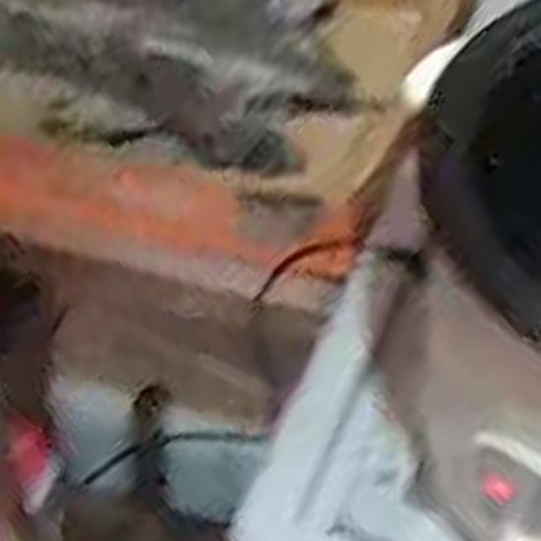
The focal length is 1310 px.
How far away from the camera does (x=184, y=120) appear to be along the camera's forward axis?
95.5cm

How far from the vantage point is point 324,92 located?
100.4 cm

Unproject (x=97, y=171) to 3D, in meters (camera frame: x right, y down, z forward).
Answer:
(-0.130, -0.074, 0.986)

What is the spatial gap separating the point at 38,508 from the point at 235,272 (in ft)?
2.052

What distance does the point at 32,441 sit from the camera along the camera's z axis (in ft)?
5.150

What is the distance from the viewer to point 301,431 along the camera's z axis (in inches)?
30.65

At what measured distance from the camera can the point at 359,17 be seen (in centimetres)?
105.7

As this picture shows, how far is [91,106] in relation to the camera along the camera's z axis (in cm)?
96.8

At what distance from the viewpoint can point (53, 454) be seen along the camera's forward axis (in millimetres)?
1503

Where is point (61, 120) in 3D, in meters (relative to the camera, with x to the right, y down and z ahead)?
(-0.155, -0.111, 0.973)

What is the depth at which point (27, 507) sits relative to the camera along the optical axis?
1.533 m

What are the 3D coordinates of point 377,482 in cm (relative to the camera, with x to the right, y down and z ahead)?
(6.3, 12.5, 77.0)

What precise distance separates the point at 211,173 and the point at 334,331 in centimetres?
19.8

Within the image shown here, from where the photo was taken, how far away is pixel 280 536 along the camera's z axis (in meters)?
0.755
